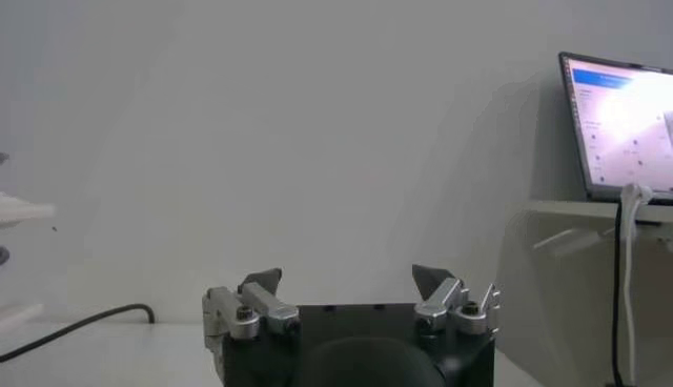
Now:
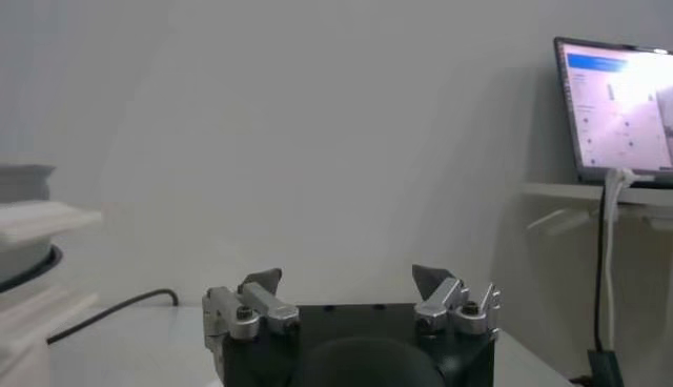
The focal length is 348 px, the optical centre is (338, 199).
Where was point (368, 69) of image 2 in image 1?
[369, 78]
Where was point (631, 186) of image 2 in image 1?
[649, 203]
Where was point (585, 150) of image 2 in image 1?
[593, 167]
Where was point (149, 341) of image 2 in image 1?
[117, 361]
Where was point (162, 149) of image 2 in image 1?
[147, 152]
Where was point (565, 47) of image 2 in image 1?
[570, 63]
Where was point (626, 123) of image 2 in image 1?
[634, 141]
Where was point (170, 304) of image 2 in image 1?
[145, 321]
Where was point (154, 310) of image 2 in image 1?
[126, 327]
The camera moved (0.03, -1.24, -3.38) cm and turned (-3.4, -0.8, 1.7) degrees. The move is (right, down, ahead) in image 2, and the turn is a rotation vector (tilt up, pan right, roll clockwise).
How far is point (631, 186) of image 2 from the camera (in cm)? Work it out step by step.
In image 1: (649, 203)
Lens distortion: small
Corrected for the turn = (649, 203) rotated by (3.4, 0.8, -1.7) degrees = (658, 173)
Shift in x = 658 - 631 = 27 px
Pixels from centre = 658 - 338 = 320 px
Depth = (focal length * move right - pixels from centre * move ahead) / shift = (348 * 0.03 - 320 * (-3.38)) / 27 = (10.44 - (-1081.6)) / 27 = 1092.04 / 27 = 40.4 cm
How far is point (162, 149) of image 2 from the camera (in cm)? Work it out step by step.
In image 1: (147, 152)
Lens distortion: small
Corrected for the turn = (147, 152) rotated by (3.4, 0.8, -1.7) degrees = (150, 137)
Shift in x = 150 - 162 = -12 px
Pixels from centre = 150 - 338 = -188 px
Depth = (focal length * move right - pixels from centre * move ahead) / shift = (348 * 0.03 - (-188) * (-3.38)) / (-12) = (10.44 - 635.44) / (-12) = -625 / (-12) = 52.1 cm
